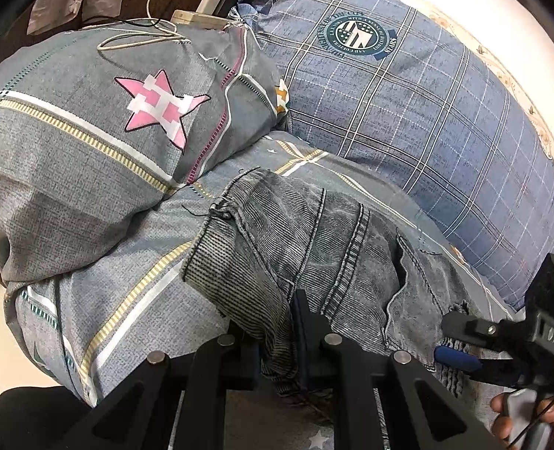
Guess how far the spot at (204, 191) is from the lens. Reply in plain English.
The spot at (204, 191) appears at a camera distance of 8.5 inches.
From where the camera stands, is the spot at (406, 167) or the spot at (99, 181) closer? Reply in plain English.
When the spot at (406, 167) and the spot at (99, 181) are compared by distance to the camera, the closer is the spot at (99, 181).
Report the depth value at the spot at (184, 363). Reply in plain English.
The distance between the lens and the spot at (184, 363) is 2.6 inches.
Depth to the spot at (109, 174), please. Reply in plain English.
The scene depth at the spot at (109, 174) is 4.9 inches.
